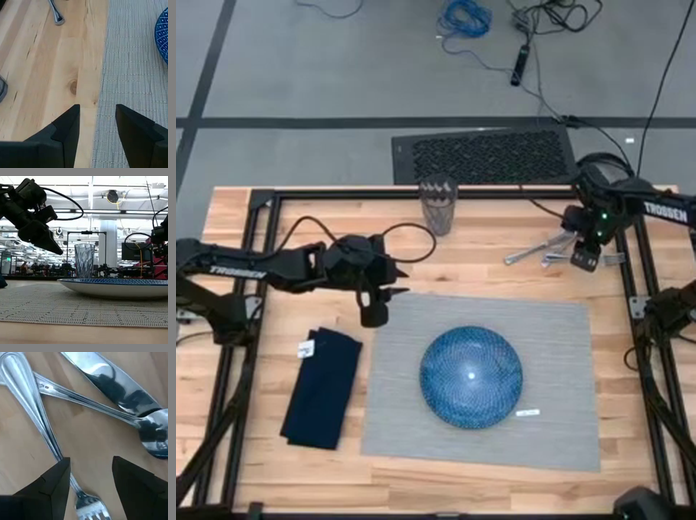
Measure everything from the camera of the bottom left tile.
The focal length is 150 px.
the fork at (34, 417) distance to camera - 116 mm
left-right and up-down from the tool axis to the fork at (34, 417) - left 42 mm, up 29 mm
